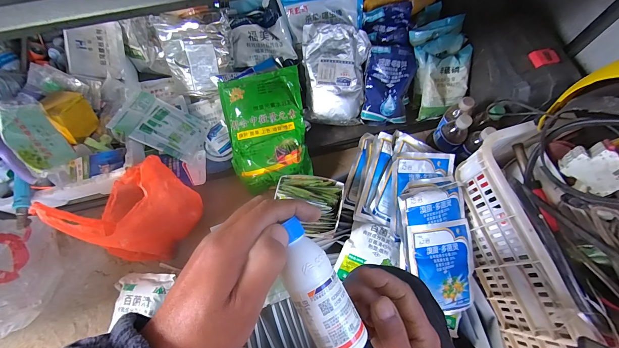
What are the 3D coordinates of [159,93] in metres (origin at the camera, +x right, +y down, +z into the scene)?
(-0.455, -0.245, 0.866)

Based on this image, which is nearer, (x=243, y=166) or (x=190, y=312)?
(x=190, y=312)

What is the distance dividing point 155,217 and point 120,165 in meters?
0.182

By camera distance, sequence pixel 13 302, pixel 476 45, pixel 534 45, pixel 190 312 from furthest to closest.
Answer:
1. pixel 476 45
2. pixel 534 45
3. pixel 13 302
4. pixel 190 312

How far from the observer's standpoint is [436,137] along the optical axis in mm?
758

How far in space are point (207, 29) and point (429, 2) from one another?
650 millimetres

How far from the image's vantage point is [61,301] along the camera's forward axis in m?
0.707

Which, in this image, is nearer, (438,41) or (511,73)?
(511,73)

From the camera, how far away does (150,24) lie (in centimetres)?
74.5

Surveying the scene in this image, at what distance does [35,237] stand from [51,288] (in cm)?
13.6

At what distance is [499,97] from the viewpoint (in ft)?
2.372

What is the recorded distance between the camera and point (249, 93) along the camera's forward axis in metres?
0.766

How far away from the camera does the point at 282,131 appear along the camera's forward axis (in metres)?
0.780

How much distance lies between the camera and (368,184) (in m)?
0.661

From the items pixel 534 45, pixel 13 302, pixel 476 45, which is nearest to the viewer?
pixel 13 302

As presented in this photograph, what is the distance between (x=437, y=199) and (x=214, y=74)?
66.6 cm

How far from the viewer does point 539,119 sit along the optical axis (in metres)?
0.541

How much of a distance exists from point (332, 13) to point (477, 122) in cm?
49.4

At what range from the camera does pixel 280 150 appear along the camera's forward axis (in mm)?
764

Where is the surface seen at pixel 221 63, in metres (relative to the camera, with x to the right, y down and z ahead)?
(-0.248, -0.313, 0.806)

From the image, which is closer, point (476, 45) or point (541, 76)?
point (541, 76)

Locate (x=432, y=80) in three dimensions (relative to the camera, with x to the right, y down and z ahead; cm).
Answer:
(34.1, -25.8, 79.1)

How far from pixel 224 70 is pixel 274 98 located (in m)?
0.187
